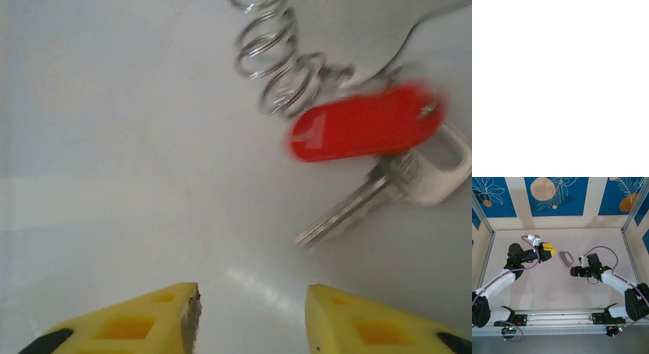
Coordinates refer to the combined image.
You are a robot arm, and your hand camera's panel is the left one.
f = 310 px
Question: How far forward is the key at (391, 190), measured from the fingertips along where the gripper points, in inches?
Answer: 0.7 in

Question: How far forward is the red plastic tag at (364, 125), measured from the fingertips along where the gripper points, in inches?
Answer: 0.8 in

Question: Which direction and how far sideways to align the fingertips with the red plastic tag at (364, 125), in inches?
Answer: right: 1.3 in

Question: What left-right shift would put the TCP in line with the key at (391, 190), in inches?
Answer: right: 1.7 in

